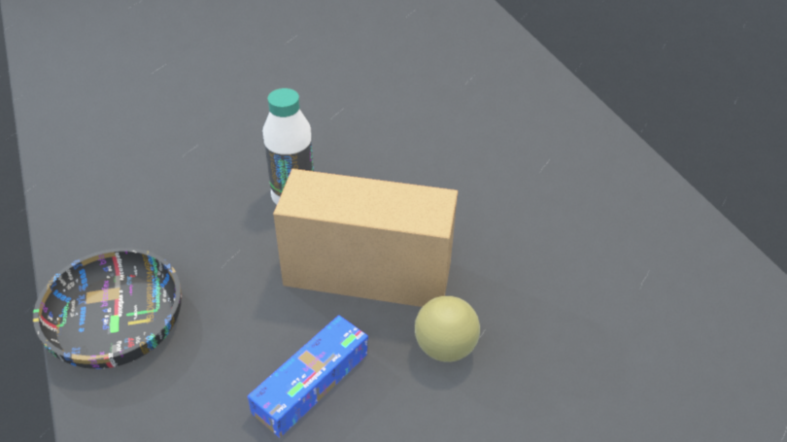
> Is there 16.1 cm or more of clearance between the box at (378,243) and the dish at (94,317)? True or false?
False
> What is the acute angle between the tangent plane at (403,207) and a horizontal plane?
Approximately 0 deg
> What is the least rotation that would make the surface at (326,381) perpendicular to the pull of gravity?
Approximately 89 deg
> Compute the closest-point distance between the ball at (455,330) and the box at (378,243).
Approximately 1.4 cm
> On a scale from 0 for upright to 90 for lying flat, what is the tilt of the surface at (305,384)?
Approximately 89 deg
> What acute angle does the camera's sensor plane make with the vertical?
Approximately 45 deg
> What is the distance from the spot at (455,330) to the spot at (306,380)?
Approximately 13.0 cm
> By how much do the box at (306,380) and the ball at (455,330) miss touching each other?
Approximately 4.1 cm
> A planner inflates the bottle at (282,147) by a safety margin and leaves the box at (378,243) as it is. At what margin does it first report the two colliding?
Approximately 4.8 cm
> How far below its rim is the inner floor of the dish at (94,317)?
Approximately 2.5 cm
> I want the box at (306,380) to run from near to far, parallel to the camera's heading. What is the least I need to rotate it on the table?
Approximately 39 deg
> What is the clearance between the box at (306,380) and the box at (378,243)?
Approximately 4.4 cm
